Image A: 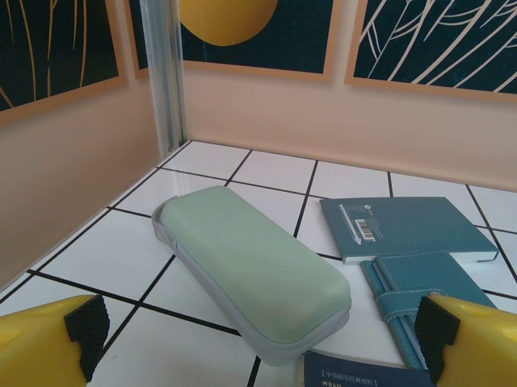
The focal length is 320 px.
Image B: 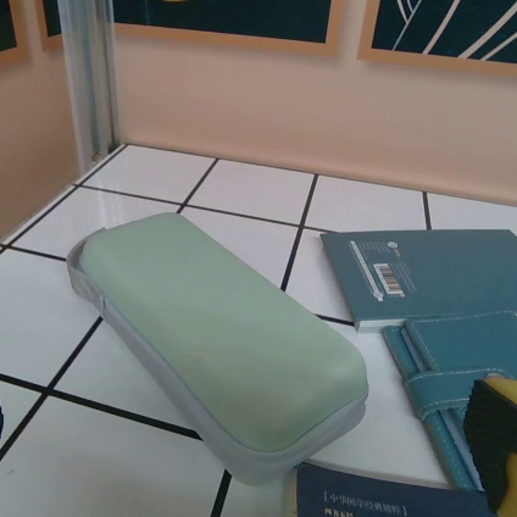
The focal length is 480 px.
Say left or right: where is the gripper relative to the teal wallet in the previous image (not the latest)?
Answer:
Left
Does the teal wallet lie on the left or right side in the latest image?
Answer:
Right
